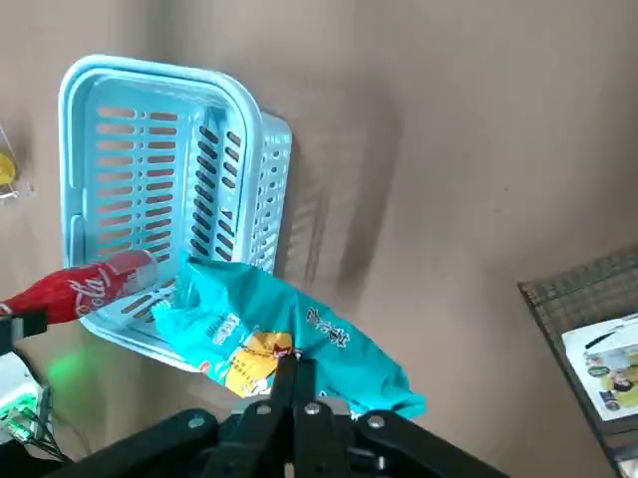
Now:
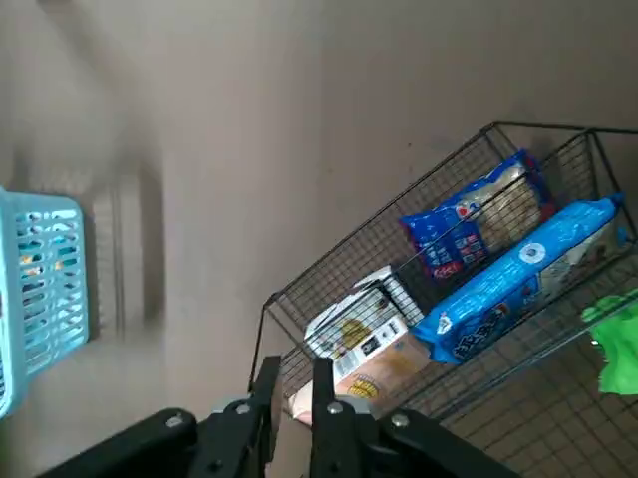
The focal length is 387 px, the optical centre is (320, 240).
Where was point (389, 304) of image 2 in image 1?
out of view
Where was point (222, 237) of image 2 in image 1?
[468, 202]
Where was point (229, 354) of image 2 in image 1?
[436, 339]
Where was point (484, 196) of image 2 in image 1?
out of view
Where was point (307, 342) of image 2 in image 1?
[568, 359]
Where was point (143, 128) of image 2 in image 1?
[394, 41]
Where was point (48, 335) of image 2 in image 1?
hidden
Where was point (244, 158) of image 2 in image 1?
[532, 102]
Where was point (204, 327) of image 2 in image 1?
[413, 303]
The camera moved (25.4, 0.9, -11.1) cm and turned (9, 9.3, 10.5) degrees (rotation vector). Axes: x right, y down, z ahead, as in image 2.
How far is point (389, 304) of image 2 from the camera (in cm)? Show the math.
Match in image 1: out of view, so can't triangulate
Estimated depth ≈ 53.1 cm
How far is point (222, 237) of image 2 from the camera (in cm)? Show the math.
Match in image 1: (468, 202)
Lens distortion: small
With the camera's turn undone = (468, 202) rotated by (-9, -9.3, -10.5) degrees = (396, 244)
Shift in x = 396 − 222 = 174 px
Pixels from centre = 396 − 320 = 76 px
Depth = (focal length × move right − pixels from centre × move ahead) ÷ shift = (387 × 25.4 − 76 × (-11.1)) ÷ 174 = (9829.8 − (-843.6)) ÷ 174 = 10673.4 ÷ 174 = 61.3 cm
